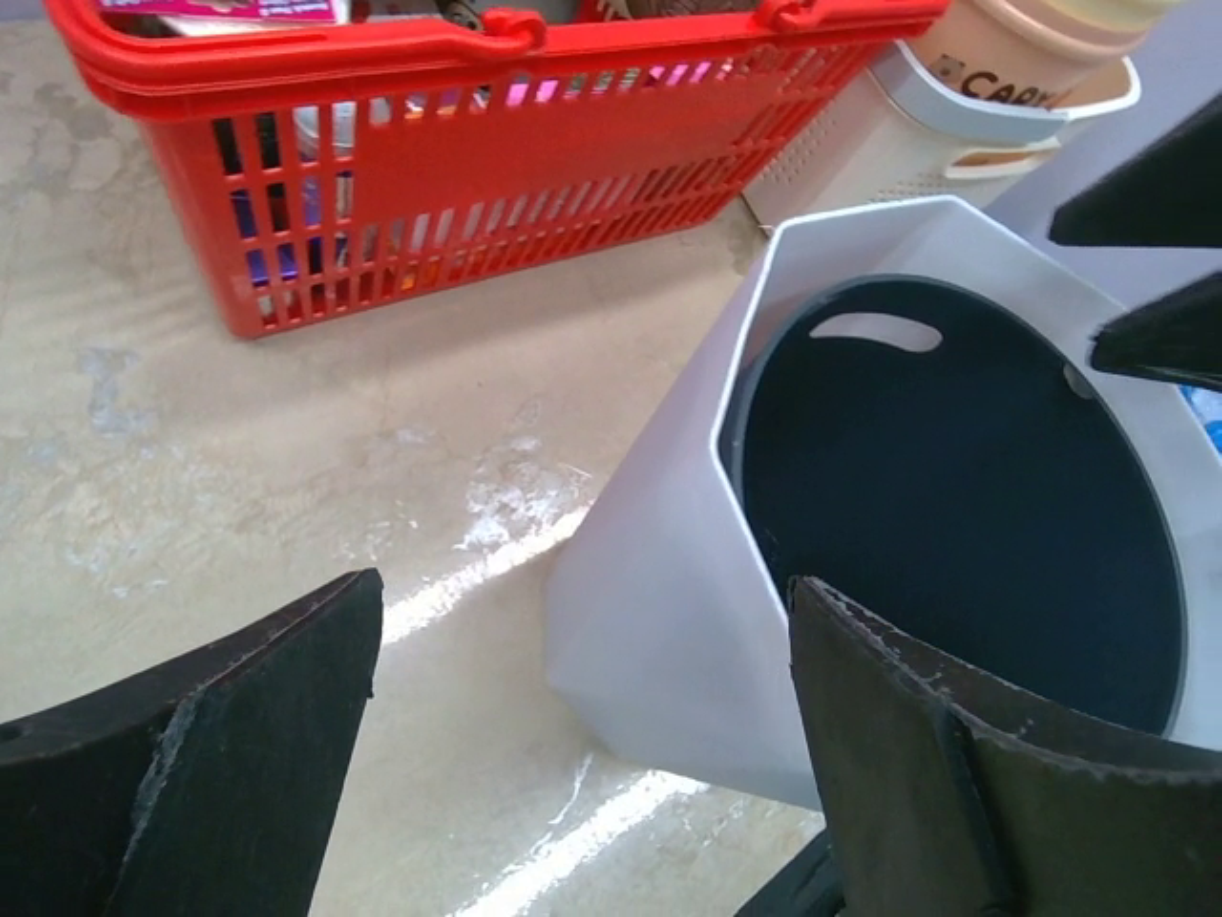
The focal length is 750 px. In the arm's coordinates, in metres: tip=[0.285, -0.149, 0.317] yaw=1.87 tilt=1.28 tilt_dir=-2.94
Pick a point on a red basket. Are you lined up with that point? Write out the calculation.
Red basket: at (354, 167)
Going straight down, the gripper lands at: (422, 721)
Gap right in the image ≈ -0.072 m
Gap up in the image ≈ 0.219 m
Image right, in the arm's axes = (cos(yaw), sin(yaw)) = (cos(1.87), sin(1.87)) = (-0.295, 0.956)
Image up, in the arm's axes = (-sin(yaw), cos(yaw)) = (-0.956, -0.295)
Move = gap right × image right + gap up × image up = -0.072 × (-0.295, 0.956) + 0.219 × (-0.956, -0.295) = (-0.188, -0.133) m
New position = tip + move = (0.285, -0.149) + (-0.188, -0.133) = (0.097, -0.282) m
Length of the move = √((-0.188)² + (-0.133)²) = 0.230 m
Lined up (within 0.02 m)? 0.230 ≥ 0.02, so no
